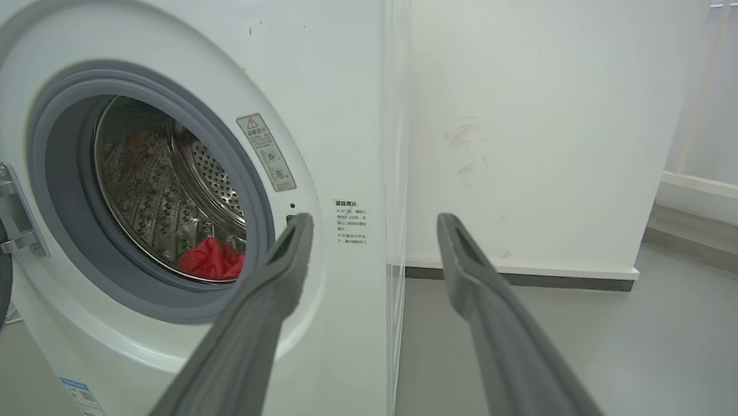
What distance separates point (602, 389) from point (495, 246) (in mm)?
423

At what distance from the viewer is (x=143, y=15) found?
27.8 cm

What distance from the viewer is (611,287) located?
93.7 cm

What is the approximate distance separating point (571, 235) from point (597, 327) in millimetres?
252

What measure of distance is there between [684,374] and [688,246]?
67.1 cm

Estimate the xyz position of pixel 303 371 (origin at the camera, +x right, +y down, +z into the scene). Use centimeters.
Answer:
(-8.7, 21.6, 41.5)

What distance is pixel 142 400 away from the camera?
1.704 ft

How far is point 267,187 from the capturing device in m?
0.335

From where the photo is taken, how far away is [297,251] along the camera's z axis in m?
0.093

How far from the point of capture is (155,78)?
30.6 centimetres

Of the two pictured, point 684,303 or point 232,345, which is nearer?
point 232,345

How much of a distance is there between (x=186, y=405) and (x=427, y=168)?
34.90 inches

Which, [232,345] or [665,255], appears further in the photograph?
[665,255]

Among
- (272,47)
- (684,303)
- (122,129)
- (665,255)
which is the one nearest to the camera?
(272,47)

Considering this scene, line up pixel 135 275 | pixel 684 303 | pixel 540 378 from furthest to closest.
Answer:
pixel 684 303
pixel 135 275
pixel 540 378

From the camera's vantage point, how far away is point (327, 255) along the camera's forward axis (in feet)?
1.096

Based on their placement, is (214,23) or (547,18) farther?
(547,18)

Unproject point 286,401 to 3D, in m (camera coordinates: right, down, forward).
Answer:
(-0.119, 0.277, 0.449)

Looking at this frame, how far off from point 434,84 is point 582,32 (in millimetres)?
355

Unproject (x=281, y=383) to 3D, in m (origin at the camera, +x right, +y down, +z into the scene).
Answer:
(-0.121, 0.241, 0.432)

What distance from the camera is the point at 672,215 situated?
4.149 ft

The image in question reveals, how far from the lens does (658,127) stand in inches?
30.01

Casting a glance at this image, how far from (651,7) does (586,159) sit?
1.189ft
